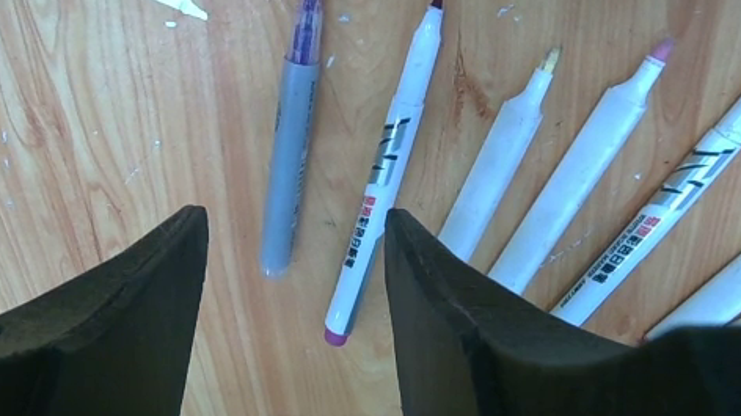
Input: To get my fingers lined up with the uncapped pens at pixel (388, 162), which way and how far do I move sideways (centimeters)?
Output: Maybe 3 centimeters to the right.
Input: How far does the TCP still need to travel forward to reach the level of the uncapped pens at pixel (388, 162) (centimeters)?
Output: Approximately 4 centimeters.
